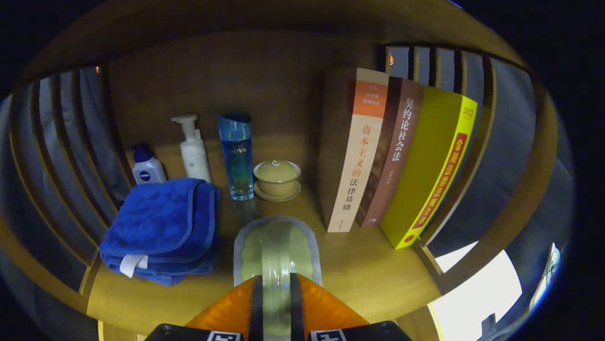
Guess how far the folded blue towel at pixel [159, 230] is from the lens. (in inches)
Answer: 7.8 inches
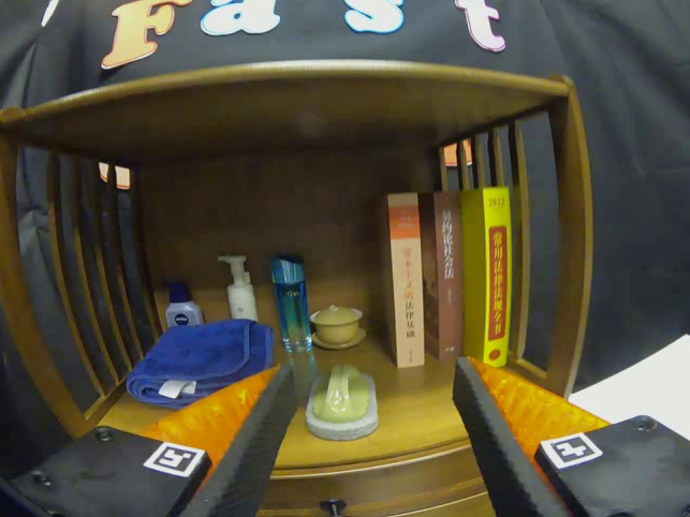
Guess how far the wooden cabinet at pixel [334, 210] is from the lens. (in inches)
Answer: 23.1 inches
